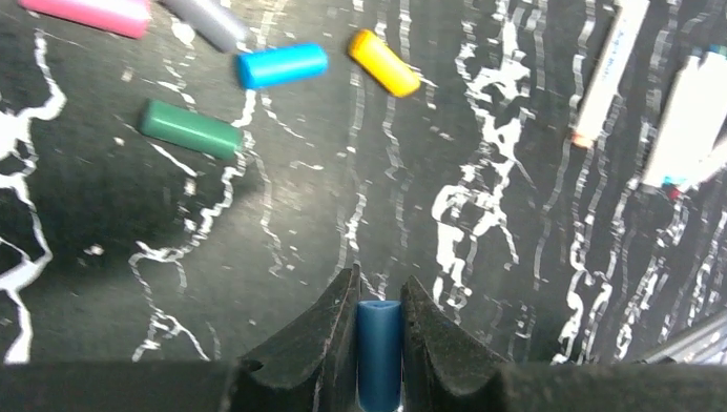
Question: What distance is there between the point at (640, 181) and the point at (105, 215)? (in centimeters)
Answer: 37 cm

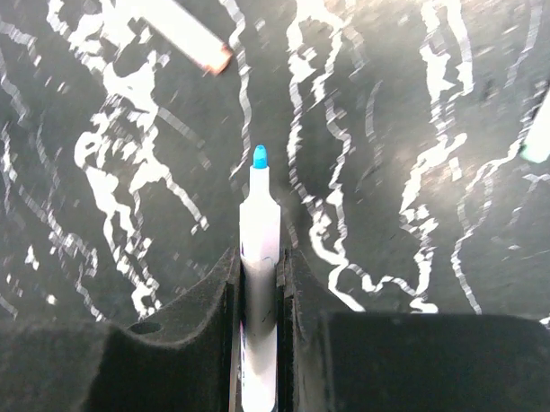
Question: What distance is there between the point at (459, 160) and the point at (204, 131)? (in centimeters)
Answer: 14 cm

